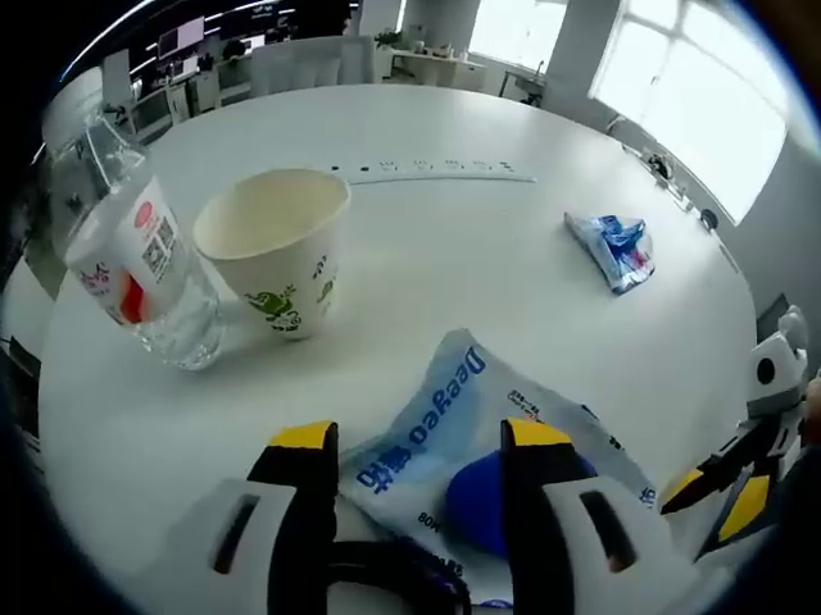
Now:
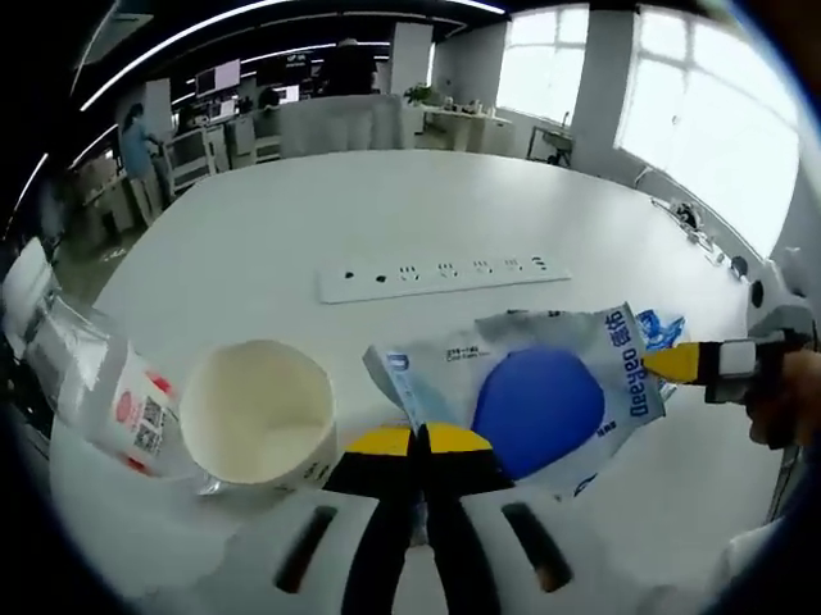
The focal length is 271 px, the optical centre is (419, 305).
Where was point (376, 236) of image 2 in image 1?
[356, 143]
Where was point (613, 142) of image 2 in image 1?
[588, 92]
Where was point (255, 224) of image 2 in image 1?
[239, 145]
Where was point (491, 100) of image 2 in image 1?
[464, 45]
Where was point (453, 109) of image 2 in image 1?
[424, 53]
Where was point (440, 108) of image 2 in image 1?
[410, 51]
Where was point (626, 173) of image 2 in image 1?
[598, 120]
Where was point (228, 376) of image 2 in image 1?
[245, 202]
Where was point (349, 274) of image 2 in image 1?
[335, 168]
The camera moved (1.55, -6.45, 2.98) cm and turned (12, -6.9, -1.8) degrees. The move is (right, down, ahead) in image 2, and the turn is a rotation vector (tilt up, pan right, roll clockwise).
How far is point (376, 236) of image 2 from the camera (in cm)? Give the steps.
Same point in image 1: (356, 143)
Lens distortion: too large to triangulate
Depth ≈ 32.8 cm
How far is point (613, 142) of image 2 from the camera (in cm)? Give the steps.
Same point in image 1: (588, 92)
Lens distortion: too large to triangulate
Depth ≈ 164.3 cm
